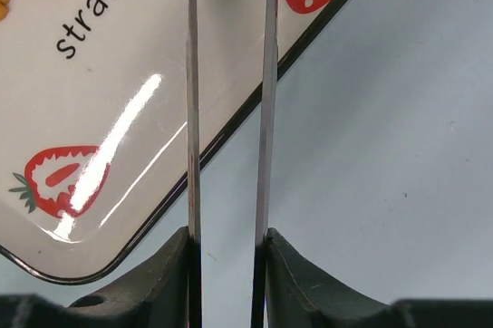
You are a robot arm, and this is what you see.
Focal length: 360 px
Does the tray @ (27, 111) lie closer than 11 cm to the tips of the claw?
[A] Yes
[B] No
[B] No

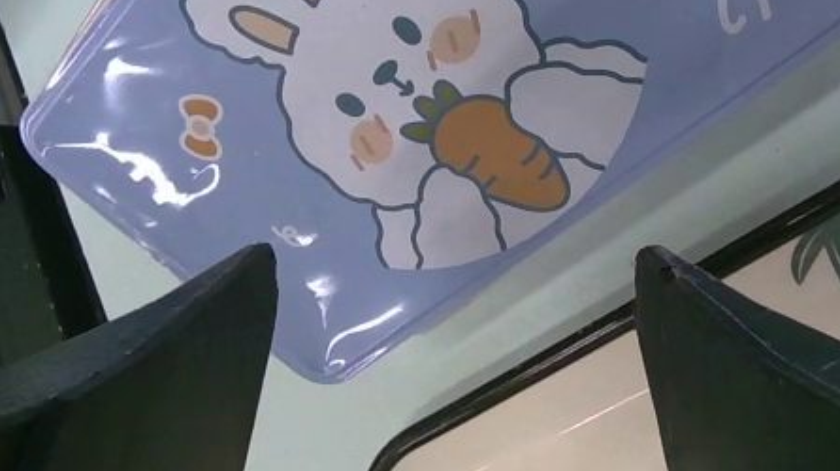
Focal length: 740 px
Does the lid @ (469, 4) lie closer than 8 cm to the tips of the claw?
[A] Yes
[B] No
[A] Yes

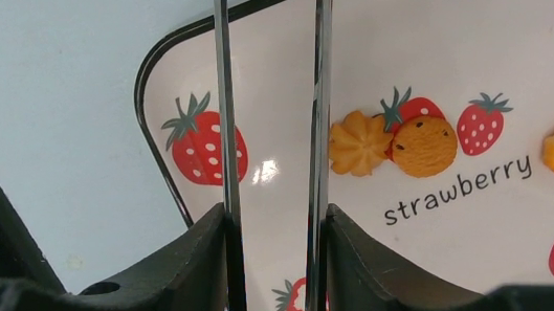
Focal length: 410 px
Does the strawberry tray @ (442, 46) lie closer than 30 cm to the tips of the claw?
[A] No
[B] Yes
[B] Yes

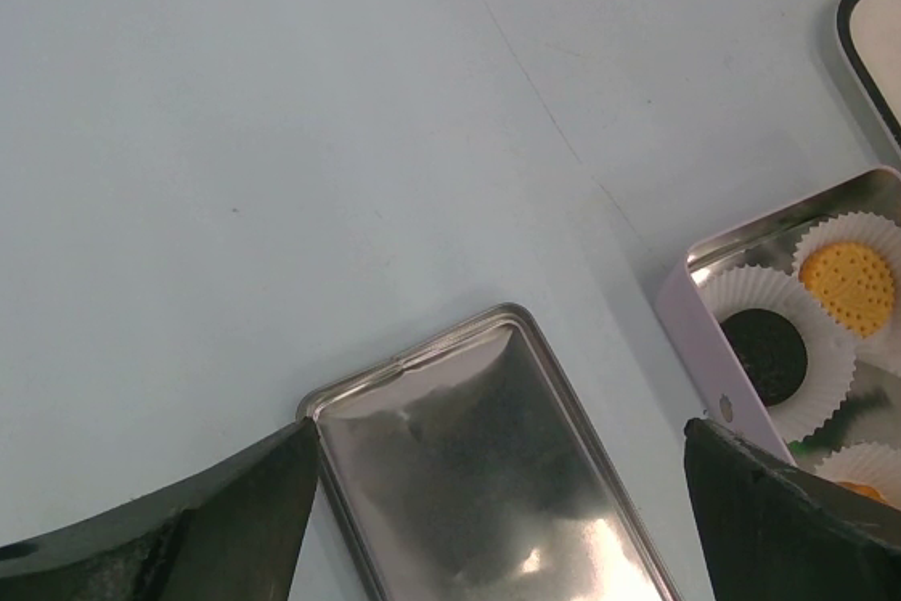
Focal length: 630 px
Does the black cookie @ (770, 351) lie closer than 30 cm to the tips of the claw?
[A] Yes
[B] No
[A] Yes

